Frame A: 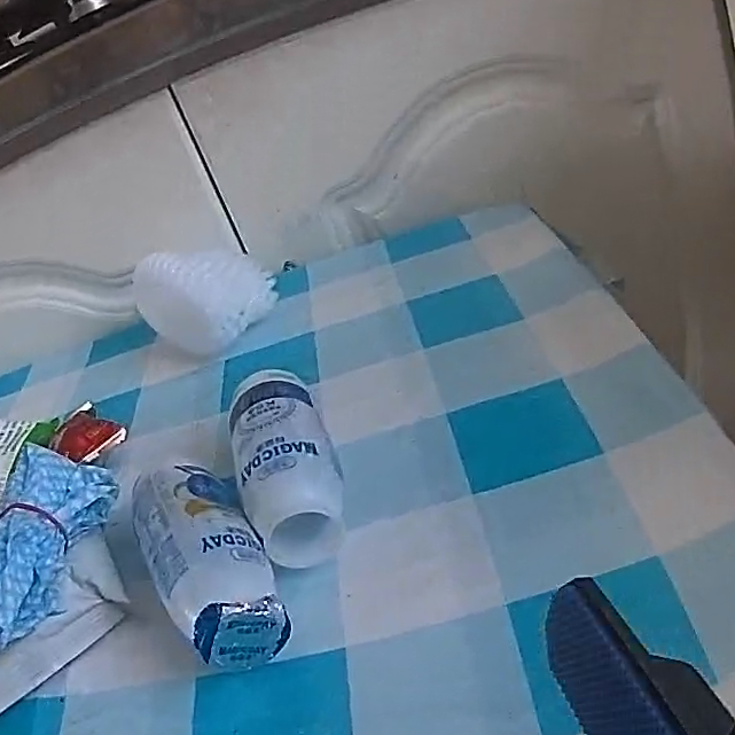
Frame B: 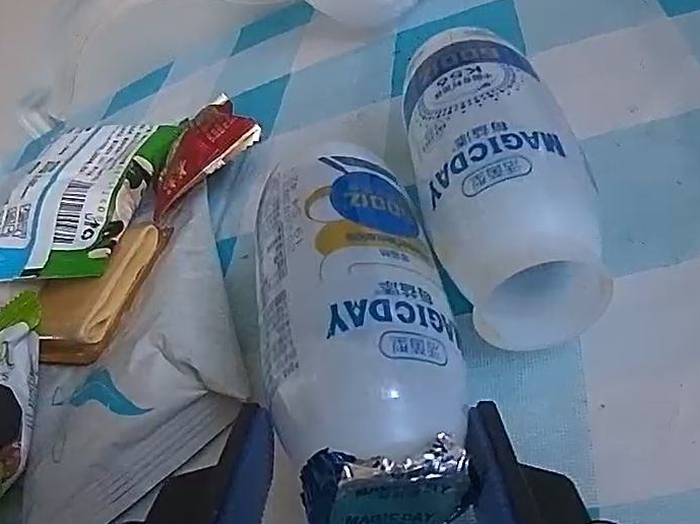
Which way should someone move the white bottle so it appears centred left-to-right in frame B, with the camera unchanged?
left
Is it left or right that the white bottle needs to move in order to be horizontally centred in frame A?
right
